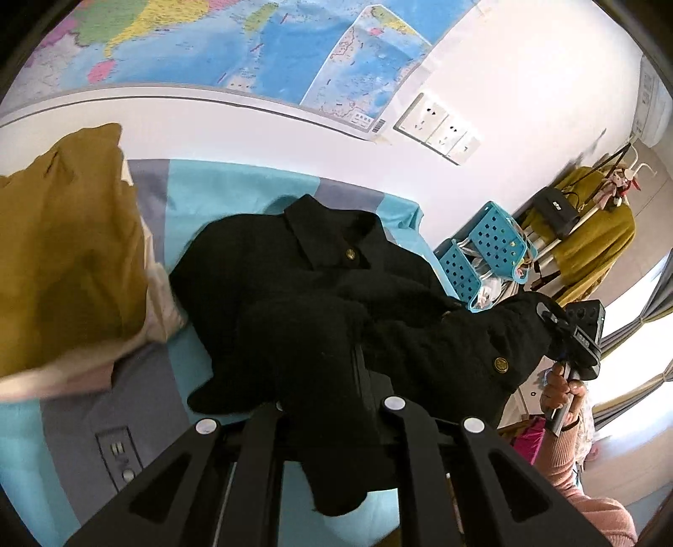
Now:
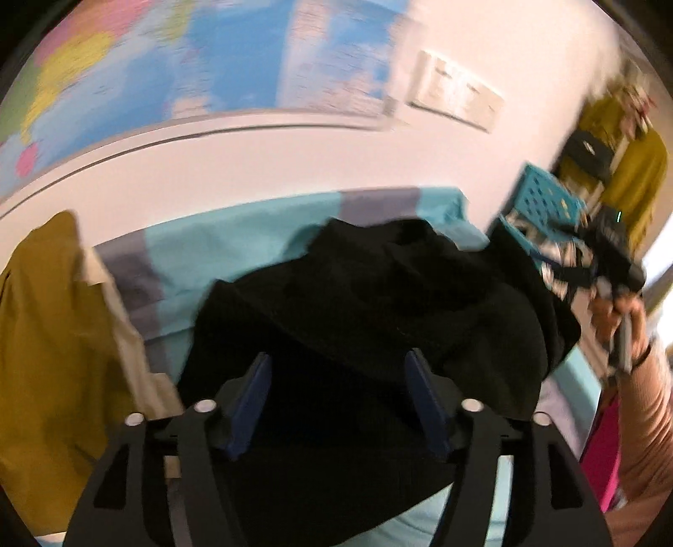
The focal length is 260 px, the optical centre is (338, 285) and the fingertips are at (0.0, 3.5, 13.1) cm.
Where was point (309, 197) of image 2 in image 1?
[297, 175]
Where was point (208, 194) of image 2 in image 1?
[227, 149]
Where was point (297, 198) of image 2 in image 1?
[288, 173]
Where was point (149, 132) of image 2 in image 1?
[204, 91]
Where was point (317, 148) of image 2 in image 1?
[315, 141]
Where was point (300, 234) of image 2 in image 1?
[281, 199]
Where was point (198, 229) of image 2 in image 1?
[211, 173]
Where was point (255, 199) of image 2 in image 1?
[259, 164]
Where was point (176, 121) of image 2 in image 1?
[226, 90]
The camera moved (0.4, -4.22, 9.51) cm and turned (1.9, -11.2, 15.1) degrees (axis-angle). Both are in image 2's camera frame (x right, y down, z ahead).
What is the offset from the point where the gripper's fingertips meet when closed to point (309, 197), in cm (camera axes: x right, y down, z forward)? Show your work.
Match in image 1: (297, 175)
Lens distortion: too large to triangulate
Depth by eye ≈ 31.5 cm
Right of the camera ≈ -3.7 cm
Down from the camera ≈ -11.2 cm
Offset = (right, down, depth) - fingertips = (-3.7, -11.2, 31.5) - (0.0, 3.5, 13.1) = (-3.7, -14.7, 18.4) cm
Between the fingers? no
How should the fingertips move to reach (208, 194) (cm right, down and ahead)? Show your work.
Match in image 1: (227, 149)
Lens distortion: too large to triangulate
Depth by eye ≈ 24.2 cm
Right of the camera ≈ -14.0 cm
Down from the camera ≈ -9.8 cm
Offset = (right, down, depth) - fingertips = (-14.0, -9.8, 24.2) - (0.0, 3.5, 13.1) = (-14.0, -13.3, 11.1) cm
Between the fingers? no
